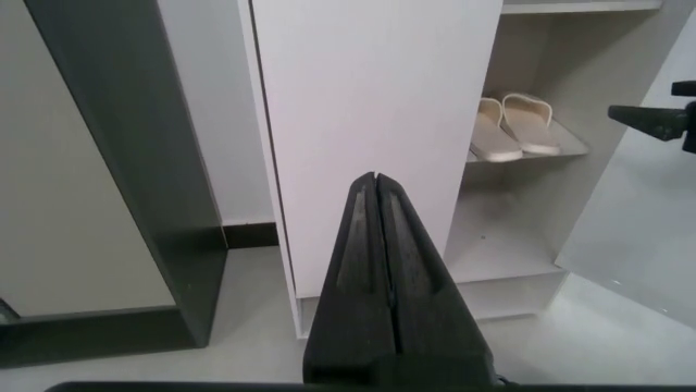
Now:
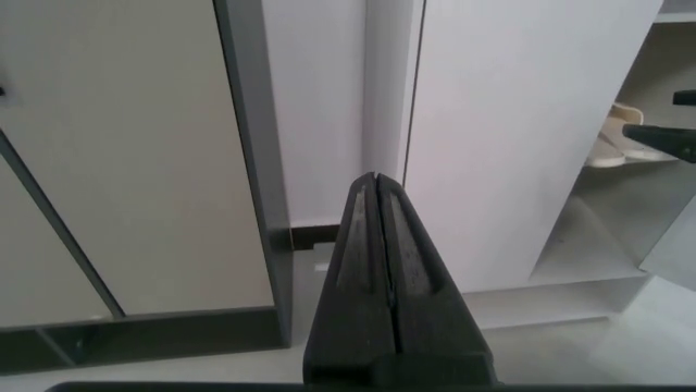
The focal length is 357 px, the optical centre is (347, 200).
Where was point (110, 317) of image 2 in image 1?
[4, 320]
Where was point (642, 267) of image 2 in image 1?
[557, 263]
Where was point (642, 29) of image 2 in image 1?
[492, 21]
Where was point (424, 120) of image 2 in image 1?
[281, 117]
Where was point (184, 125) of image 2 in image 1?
[26, 127]
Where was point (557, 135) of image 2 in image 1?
[429, 130]
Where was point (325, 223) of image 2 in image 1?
[257, 221]
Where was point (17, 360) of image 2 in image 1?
out of view
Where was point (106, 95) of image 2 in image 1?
out of view
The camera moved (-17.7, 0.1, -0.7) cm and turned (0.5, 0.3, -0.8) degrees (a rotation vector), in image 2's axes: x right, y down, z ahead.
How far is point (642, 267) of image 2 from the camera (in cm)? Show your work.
Same point in image 1: (557, 263)
Lens distortion: small
Without the rotation = (557, 263) rotated by (-0.5, -0.3, 0.8) degrees = (554, 269)
Disparity in x = 554 − 642 = -88 px
Pixels from centre = 554 − 347 = 207 px
Depth = (focal length × move right − pixels from centre × move ahead) / disparity = (357 × (-17.7) − 207 × (-0.7)) / (-88) = (-6318.9 − (-144.9)) / (-88) = -6174 / (-88) = 70.2 cm
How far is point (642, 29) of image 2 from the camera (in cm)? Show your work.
Same point in image 1: (492, 21)
Lens distortion: small
Without the rotation = (492, 21) rotated by (-0.5, -0.3, 0.8) degrees = (492, 27)
Disparity in x = 492 − 642 = -150 px
Pixels from centre = 492 − 347 = 145 px
Depth = (focal length × move right − pixels from centre × move ahead) / disparity = (357 × (-17.7) − 145 × (-0.7)) / (-150) = (-6318.9 − (-101.5)) / (-150) = -6217.4 / (-150) = 41.4 cm
